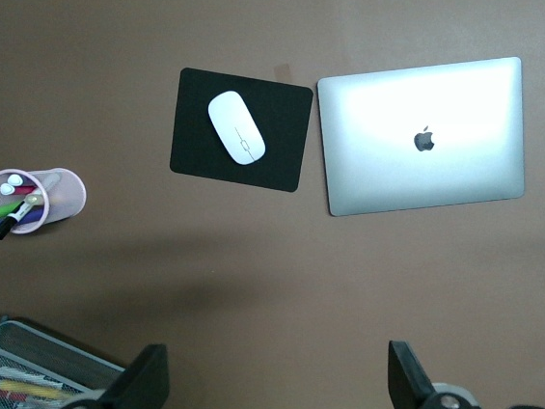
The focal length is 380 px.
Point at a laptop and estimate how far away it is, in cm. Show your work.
Position in the image: (423, 137)
Endpoints: (323, 147), (521, 126)
Apparent size = sqrt((521 - 323)^2 + (147 - 126)^2) = 199 px
Actual size ≈ 30.3 cm
Distance = focal length * actual size / apparent size = 380 * 30.3 / 199 = 57.9 cm
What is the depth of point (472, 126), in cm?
56.5
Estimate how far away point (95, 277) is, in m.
0.628
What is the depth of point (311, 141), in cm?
58.2
